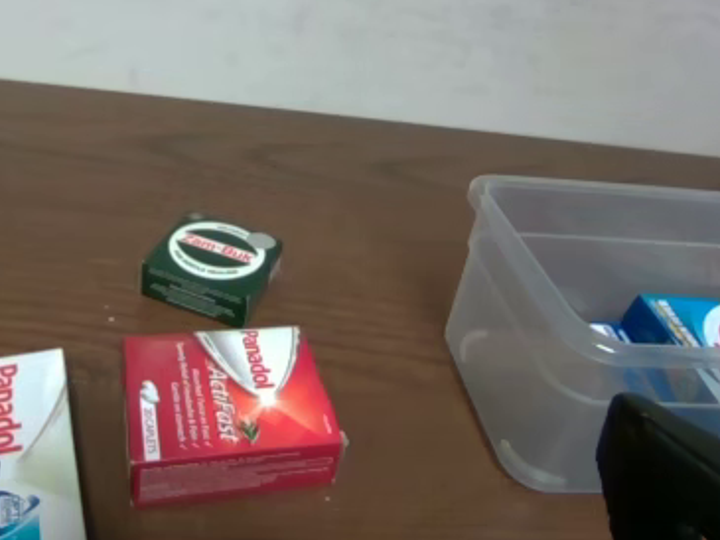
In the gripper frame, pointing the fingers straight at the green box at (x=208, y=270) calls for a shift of 4.1 cm left and 11.7 cm down.
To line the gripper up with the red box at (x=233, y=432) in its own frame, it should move 1.9 cm left and 12.6 cm down.
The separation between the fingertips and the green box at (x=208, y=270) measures 26.4 cm.
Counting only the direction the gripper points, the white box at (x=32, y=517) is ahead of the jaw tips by 8.0 cm.
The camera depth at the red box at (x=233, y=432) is 26.1 cm.
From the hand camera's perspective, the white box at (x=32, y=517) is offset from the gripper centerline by 12.2 cm down.
